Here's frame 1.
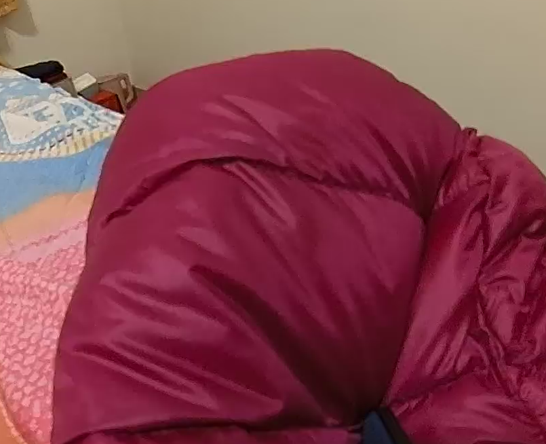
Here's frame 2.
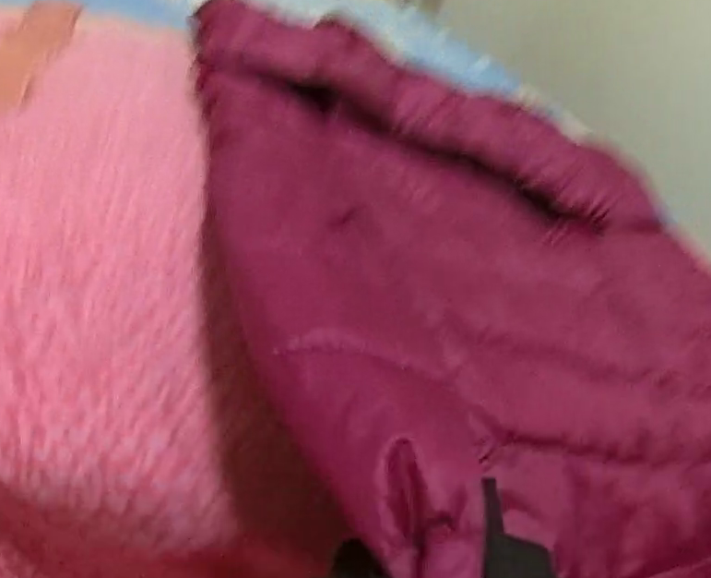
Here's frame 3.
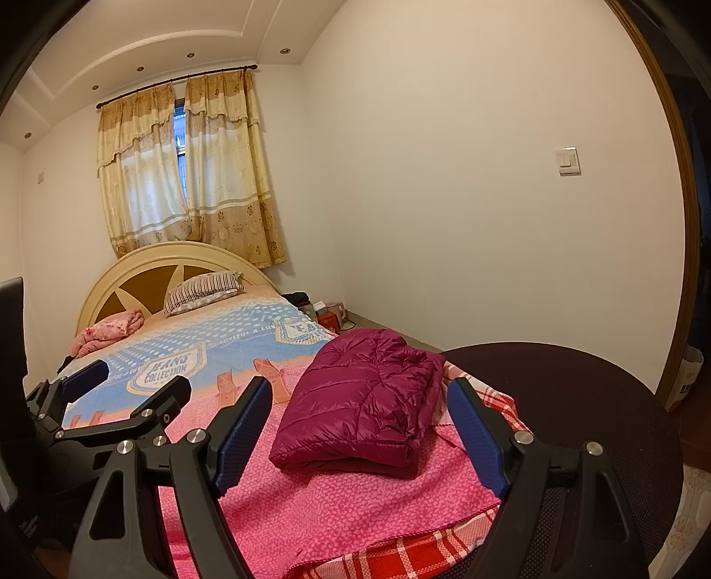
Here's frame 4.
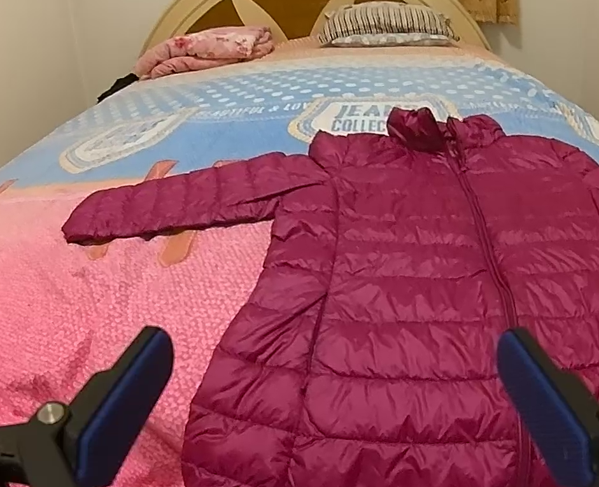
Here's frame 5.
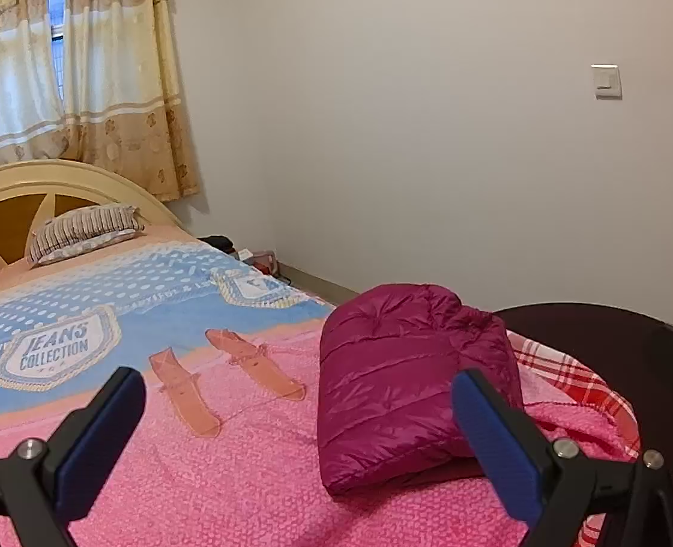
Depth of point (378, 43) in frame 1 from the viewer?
38.4 in

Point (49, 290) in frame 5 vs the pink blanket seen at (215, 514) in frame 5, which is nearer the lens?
the pink blanket seen at (215, 514) in frame 5

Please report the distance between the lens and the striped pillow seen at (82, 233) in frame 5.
53.5 in

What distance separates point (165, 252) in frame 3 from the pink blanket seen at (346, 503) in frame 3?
81.7 in

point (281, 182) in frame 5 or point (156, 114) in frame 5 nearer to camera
point (156, 114) in frame 5

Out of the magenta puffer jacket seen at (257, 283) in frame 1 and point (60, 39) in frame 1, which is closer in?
the magenta puffer jacket seen at (257, 283) in frame 1

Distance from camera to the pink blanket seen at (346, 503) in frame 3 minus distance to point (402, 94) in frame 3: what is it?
-32.8 in

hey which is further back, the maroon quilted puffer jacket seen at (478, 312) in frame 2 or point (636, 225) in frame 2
point (636, 225) in frame 2

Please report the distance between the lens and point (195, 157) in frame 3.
63.7 in

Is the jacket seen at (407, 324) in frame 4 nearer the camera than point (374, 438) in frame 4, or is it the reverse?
point (374, 438) in frame 4

